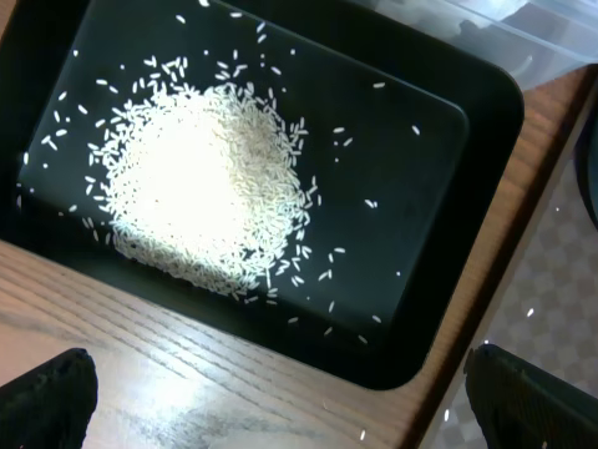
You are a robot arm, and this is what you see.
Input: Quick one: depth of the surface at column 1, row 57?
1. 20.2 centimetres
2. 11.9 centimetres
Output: 1
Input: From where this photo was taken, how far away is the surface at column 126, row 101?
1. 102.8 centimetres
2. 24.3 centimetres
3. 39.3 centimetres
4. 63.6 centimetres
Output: 2
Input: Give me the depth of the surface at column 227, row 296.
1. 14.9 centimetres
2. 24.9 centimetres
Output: 2
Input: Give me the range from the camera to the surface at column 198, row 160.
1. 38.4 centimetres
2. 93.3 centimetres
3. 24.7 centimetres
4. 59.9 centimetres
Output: 3
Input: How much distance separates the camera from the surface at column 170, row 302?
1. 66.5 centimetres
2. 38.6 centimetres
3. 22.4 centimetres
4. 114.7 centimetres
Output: 3
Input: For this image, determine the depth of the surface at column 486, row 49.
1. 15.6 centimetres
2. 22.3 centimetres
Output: 2
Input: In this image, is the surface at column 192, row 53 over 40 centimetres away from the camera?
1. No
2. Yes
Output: 1
